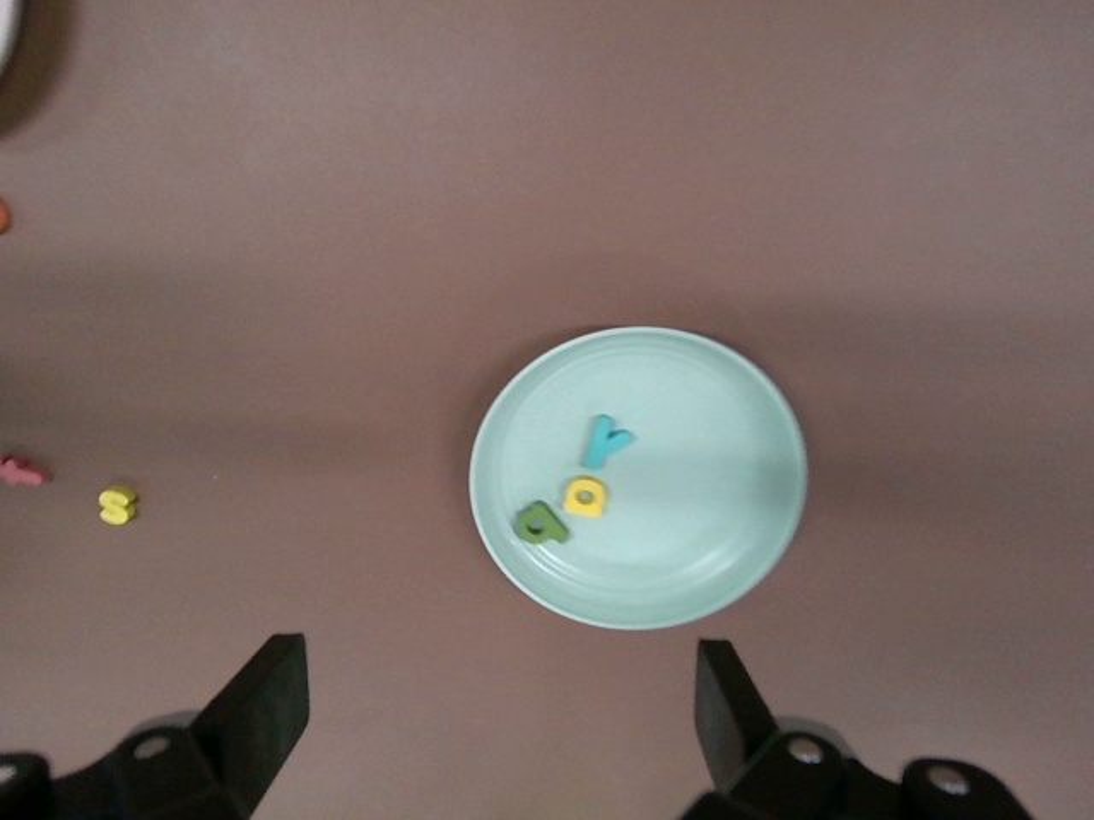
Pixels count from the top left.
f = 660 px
Query: Ignore everything else; how wide is the green plate at column 701, row 516 (cm)? Return JSON.
Result: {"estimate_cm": 19.8}
